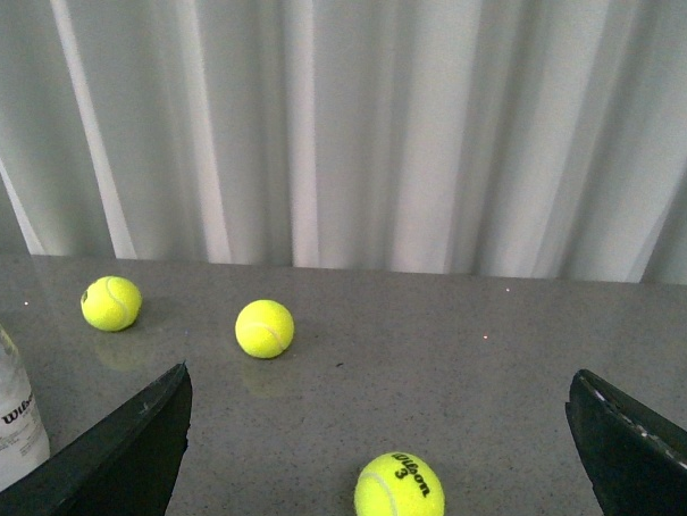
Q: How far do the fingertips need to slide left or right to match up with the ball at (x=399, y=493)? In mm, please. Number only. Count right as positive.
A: 36
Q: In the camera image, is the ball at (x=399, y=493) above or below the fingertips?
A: Below.
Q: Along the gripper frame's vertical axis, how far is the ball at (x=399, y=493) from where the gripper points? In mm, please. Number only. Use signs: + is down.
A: 221
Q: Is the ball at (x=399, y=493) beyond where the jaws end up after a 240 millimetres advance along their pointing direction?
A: Nope.
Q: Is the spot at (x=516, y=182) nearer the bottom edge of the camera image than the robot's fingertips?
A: Nope.
